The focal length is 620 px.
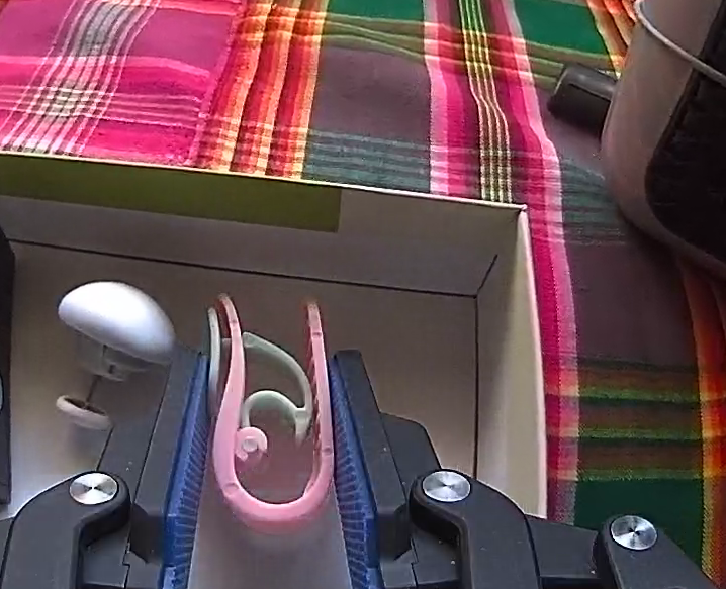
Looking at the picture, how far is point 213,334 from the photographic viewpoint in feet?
0.401

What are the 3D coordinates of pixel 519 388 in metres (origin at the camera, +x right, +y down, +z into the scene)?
(0.029, 0.018, 0.112)

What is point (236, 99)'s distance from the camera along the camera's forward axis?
0.593ft

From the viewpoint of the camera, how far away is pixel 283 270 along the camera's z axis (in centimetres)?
14.3

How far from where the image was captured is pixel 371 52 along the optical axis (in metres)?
0.197

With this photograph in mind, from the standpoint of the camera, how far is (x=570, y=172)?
17.9cm

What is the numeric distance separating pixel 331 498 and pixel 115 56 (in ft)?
0.509

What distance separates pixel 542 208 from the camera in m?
0.171

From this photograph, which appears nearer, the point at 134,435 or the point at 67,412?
the point at 134,435

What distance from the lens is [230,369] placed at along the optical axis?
0.118m

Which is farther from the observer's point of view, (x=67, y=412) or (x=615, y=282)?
(x=615, y=282)

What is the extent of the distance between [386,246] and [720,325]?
0.102 metres

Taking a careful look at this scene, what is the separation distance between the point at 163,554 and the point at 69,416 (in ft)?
0.188

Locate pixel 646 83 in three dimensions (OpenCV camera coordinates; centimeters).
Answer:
(7.0, -4.8, 13.3)

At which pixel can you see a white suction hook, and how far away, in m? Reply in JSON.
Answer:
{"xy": [119, 324], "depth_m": 0.112}

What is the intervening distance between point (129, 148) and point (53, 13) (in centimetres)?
8.4

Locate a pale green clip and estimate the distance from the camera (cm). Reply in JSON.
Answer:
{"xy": [276, 405], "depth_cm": 11.6}

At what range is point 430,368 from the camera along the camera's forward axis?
5.51 inches

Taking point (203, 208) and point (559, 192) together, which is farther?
point (559, 192)
